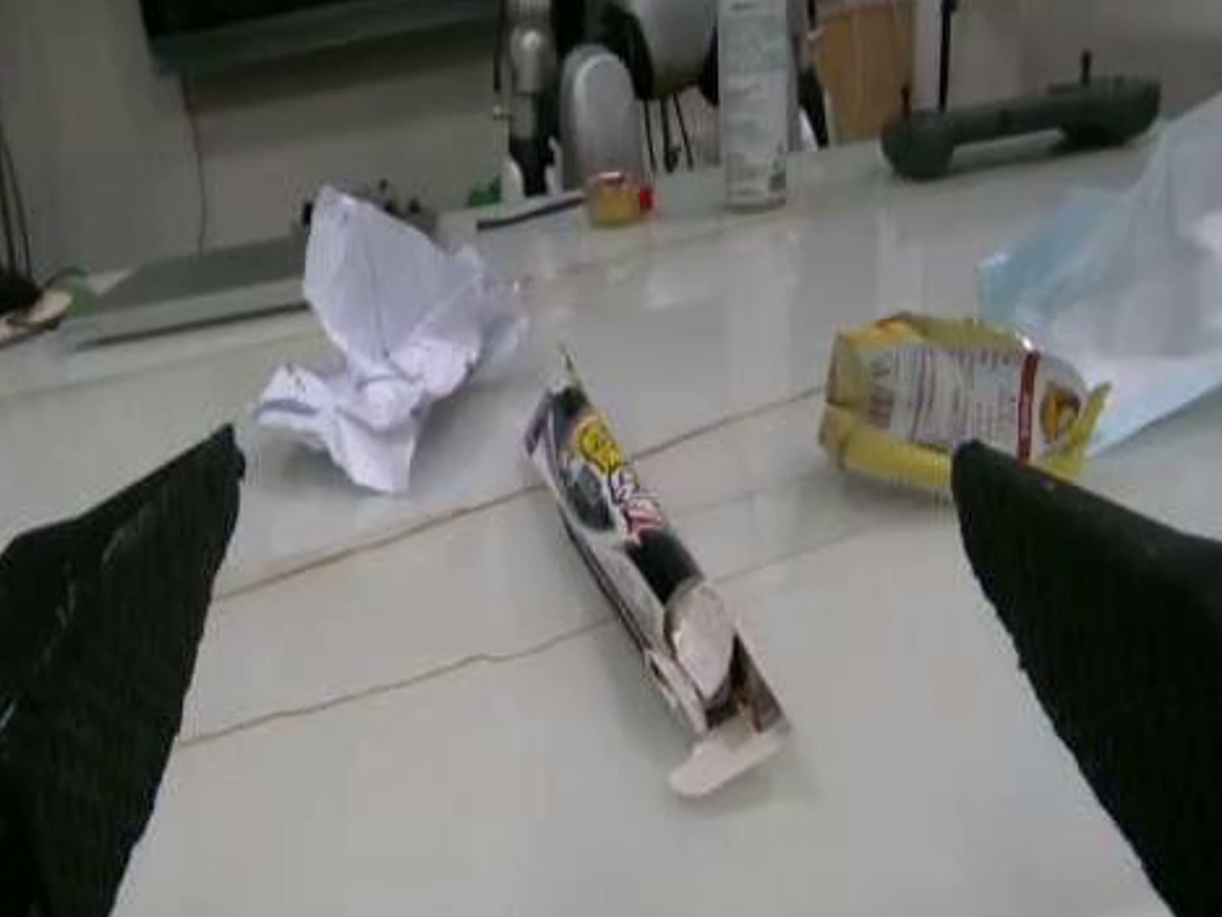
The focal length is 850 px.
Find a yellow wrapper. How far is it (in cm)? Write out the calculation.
Location: (951, 390)
Edges: (825, 385), (1099, 428)
Size in the image = sqrt((1099 - 825)^2 + (428 - 385)^2) = 277 px
True size ≈ 9.7 cm
Distance from the camera = focal length * true size / size in the image = 850 * 9.7 / 277 = 29.8 cm
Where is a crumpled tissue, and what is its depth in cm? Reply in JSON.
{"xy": [382, 333], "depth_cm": 47.0}
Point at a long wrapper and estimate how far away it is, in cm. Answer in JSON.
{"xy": [638, 555], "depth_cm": 26.3}
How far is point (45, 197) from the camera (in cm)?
252.0
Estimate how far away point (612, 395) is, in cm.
44.2
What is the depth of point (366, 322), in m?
0.468
